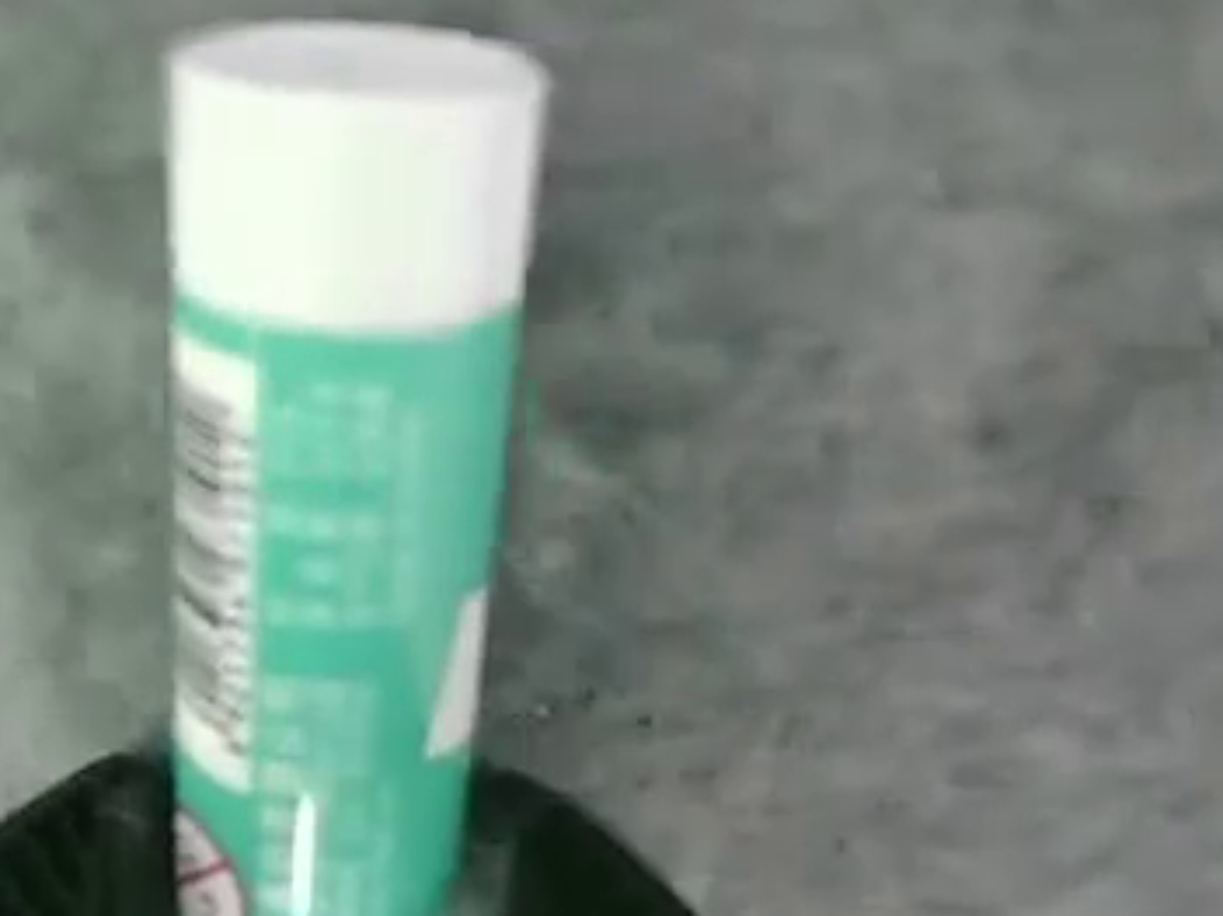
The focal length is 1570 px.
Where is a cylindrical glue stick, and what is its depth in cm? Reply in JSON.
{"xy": [353, 161], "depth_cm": 8.4}
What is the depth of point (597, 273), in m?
0.102
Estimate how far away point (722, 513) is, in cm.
11.0
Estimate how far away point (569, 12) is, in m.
0.094
